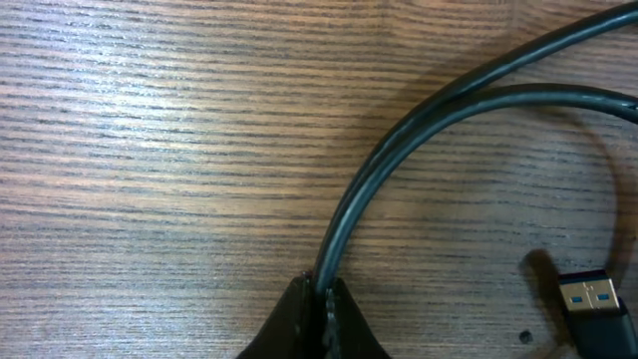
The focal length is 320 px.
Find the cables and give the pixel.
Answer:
(351, 203)

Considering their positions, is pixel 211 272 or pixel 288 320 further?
pixel 211 272

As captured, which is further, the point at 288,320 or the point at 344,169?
the point at 344,169

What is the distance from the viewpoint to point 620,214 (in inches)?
3.91

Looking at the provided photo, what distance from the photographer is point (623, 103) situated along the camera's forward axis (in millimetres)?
88

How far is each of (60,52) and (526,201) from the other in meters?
0.140

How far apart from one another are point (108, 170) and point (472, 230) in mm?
108

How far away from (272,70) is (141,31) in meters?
0.037

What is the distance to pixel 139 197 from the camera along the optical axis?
9.3cm

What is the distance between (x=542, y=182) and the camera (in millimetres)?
97

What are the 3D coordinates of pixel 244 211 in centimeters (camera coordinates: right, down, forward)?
(-2.2, 0.9, 9.4)

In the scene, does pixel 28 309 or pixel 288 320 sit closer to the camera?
pixel 288 320

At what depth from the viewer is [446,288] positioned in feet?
0.329

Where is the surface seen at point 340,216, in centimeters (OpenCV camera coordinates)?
(0.6, 1.0, 9.0)

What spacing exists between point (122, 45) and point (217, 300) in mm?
77

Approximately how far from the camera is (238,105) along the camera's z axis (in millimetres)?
90

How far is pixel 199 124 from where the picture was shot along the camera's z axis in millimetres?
91

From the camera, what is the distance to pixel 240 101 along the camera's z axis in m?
0.090
